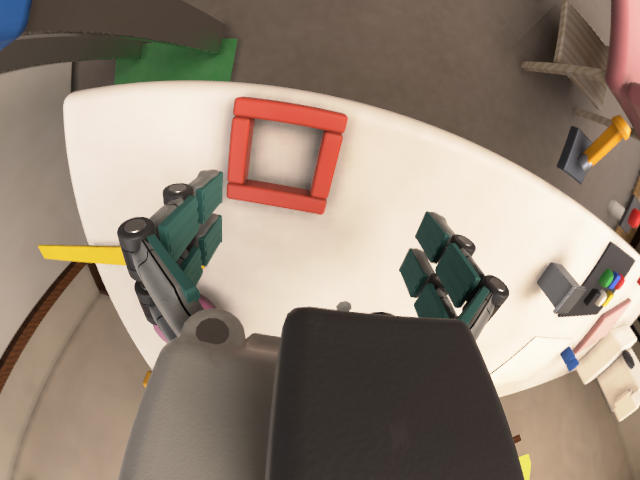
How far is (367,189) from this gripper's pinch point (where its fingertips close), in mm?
86

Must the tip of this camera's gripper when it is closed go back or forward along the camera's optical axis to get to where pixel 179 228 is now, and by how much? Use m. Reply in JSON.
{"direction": "back", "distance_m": 0.060}

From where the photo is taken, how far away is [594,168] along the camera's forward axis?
88.2 centimetres

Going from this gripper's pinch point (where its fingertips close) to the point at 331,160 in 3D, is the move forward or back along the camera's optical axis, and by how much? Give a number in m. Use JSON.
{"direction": "forward", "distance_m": 0.034}

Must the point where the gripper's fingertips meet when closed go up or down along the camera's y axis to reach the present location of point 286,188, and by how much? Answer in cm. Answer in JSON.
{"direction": "up", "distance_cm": 3.4}

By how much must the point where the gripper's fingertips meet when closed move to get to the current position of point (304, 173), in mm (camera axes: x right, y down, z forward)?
(-14, -47, 59)

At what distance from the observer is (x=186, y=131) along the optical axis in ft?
0.600

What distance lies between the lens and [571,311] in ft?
1.129

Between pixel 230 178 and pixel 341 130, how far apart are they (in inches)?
3.74

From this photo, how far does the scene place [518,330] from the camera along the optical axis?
0.366 metres

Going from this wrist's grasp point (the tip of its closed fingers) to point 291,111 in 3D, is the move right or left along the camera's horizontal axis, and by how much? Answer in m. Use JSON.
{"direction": "left", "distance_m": 0.021}

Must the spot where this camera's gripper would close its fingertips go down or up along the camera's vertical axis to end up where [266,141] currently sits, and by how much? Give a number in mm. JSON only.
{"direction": "up", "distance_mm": 71}

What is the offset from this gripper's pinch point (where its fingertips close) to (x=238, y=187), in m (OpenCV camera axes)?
(-0.067, -0.034, 0.046)

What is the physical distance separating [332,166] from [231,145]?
0.080m

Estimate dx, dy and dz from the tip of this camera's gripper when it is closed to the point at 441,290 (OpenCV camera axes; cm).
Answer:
(6.8, 3.7, -2.1)

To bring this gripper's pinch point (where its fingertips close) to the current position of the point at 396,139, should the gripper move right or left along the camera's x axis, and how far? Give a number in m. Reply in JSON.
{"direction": "right", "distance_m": 0.063}

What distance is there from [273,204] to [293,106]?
0.265ft

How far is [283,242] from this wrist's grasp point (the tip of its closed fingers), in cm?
10.5

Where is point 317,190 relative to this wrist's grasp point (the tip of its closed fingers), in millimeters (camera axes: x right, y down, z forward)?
(-3, -30, 48)

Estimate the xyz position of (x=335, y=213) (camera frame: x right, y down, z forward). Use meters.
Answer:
(0.014, -0.024, 0.230)
